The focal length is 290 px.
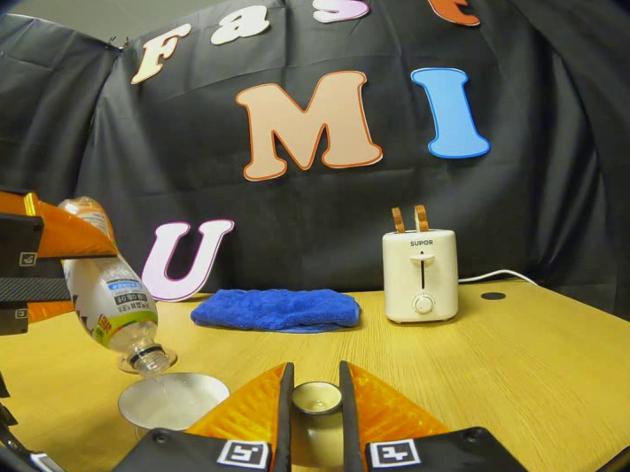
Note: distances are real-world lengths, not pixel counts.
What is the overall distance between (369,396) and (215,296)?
642 mm

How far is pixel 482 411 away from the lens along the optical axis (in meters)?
0.178

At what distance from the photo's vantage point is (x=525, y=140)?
56.2 centimetres

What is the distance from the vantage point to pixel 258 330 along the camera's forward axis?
0.511 m

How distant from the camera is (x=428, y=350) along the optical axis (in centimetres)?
34.7

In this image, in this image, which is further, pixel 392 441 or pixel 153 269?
pixel 153 269

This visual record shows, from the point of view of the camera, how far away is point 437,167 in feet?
2.283

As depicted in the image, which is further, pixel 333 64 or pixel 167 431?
pixel 333 64

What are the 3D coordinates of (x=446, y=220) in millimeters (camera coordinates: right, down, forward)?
(345, -49, 693)

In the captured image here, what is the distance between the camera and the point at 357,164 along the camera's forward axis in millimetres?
766

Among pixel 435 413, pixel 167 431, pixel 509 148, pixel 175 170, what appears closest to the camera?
pixel 167 431

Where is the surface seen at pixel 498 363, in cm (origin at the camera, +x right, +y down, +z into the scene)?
(22.2, 17.4, 25.9)

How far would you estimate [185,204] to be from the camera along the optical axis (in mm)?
923

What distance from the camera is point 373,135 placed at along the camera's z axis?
0.748 meters

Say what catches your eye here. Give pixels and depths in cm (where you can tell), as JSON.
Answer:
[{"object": "open teacup", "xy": [172, 400]}, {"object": "cream teacup lid", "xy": [317, 400], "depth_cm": 11.4}, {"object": "wooden table", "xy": [548, 377]}, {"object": "folded blue cloth", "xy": [277, 307], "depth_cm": 56.9}, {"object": "white toaster", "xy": [420, 275], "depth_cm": 44.8}, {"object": "tilted bottle", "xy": [112, 297]}]

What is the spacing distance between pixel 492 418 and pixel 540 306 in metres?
0.374

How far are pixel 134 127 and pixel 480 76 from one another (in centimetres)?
130.0

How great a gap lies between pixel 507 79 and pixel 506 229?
19.78 inches
